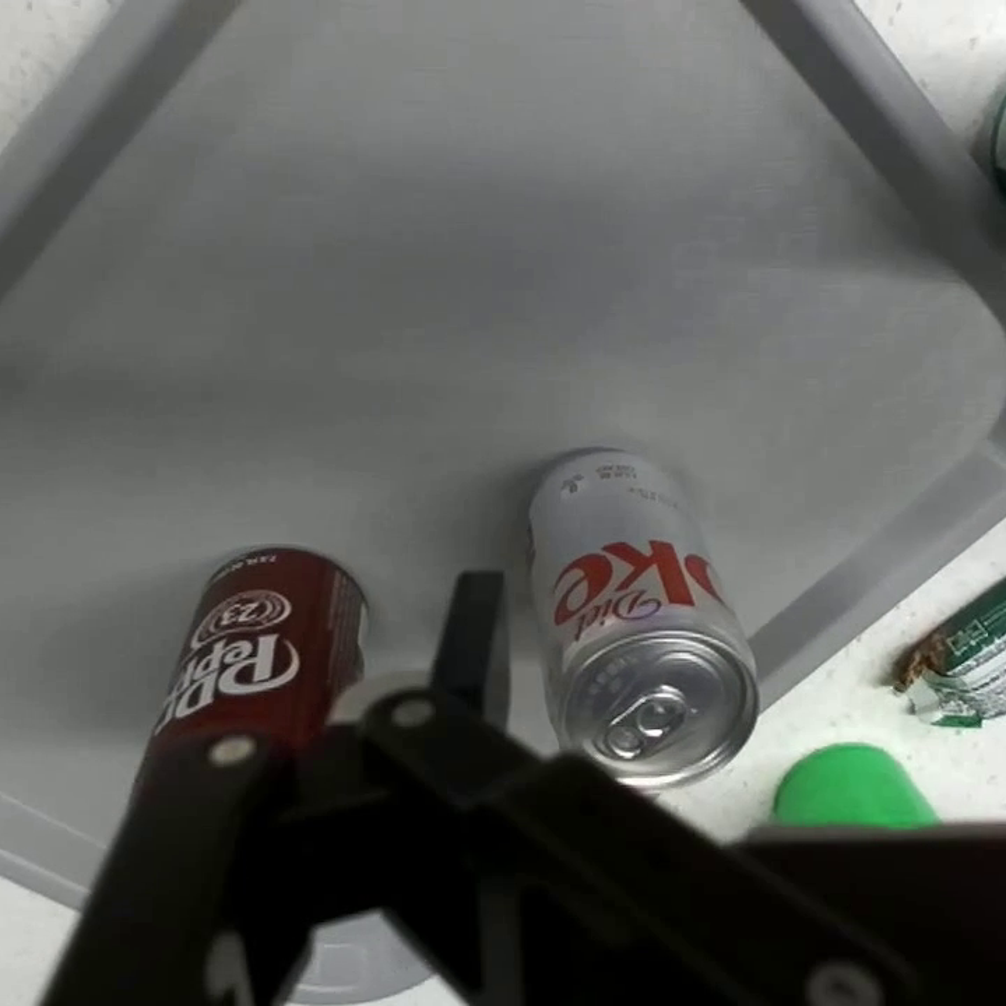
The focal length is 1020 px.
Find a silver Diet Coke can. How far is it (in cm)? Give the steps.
Pixel: (628, 615)
Edges: (539, 630), (726, 604)
Apparent size = √((726 − 539)² + (630 − 604)²) = 189 px
Actual size ≈ 5.3 cm
Depth = focal length × actual size ÷ apparent size = 1020 × 5.3 ÷ 189 = 28.6 cm
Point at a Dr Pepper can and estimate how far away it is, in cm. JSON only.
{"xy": [260, 643], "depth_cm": 29.6}
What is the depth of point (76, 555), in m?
0.339
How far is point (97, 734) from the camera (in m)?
0.374
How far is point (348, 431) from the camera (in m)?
0.330
